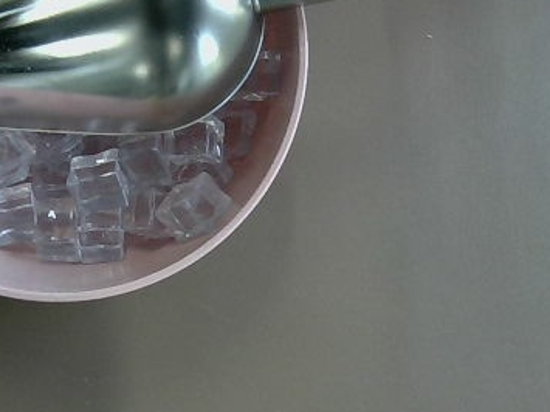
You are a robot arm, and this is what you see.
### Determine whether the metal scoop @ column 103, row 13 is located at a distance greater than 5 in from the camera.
yes

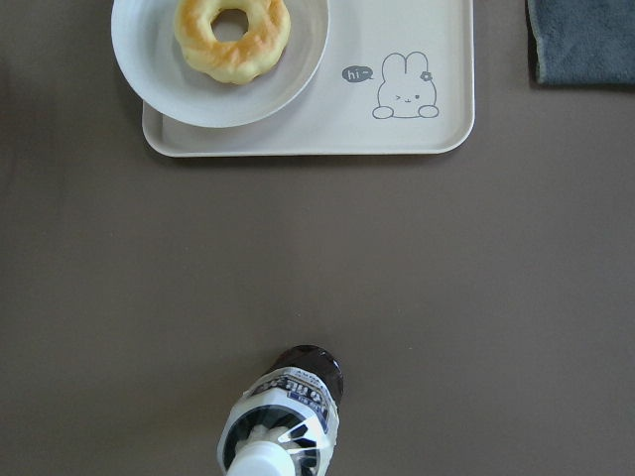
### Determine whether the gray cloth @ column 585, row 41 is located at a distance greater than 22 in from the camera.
no

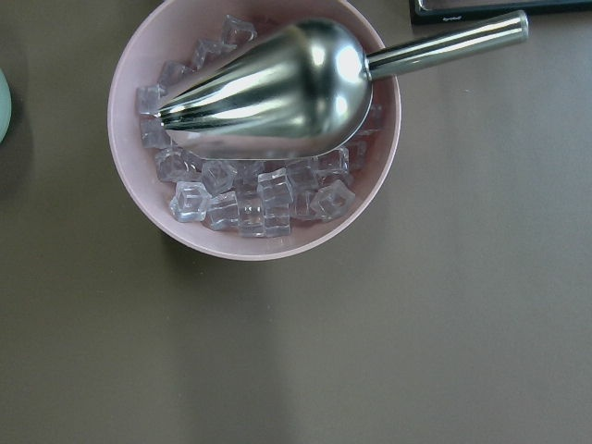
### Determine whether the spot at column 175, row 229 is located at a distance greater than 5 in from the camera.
yes

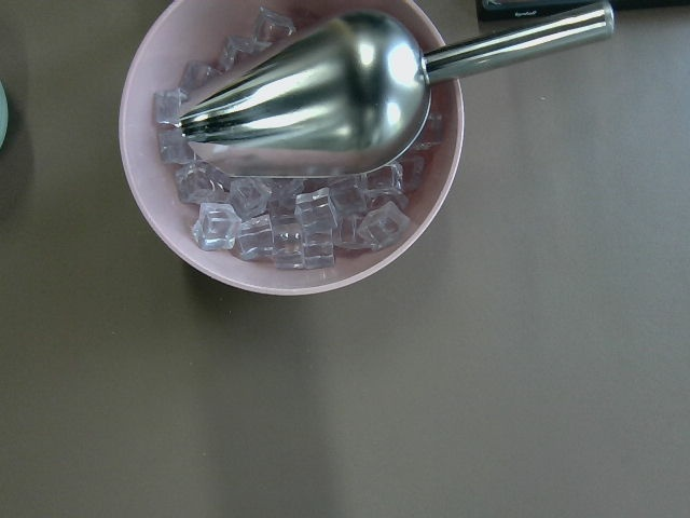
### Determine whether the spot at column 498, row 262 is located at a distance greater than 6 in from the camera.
yes

